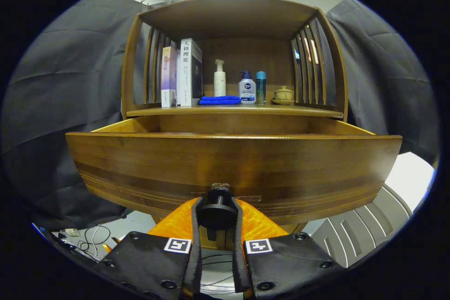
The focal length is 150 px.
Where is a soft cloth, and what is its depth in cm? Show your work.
Pixel: (208, 100)
Edges: (200, 100), (240, 100)
Span in the image = 240 − 200 = 40 px
True span ≈ 13.4 cm
Distance from the camera = focal length × true span ÷ span in the image = 150 × 13.4 ÷ 40 = 50.2 cm
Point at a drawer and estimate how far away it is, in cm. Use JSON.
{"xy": [304, 165], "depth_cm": 14.2}
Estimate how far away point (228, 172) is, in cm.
15.3
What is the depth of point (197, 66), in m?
0.486
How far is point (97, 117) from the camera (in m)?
0.662
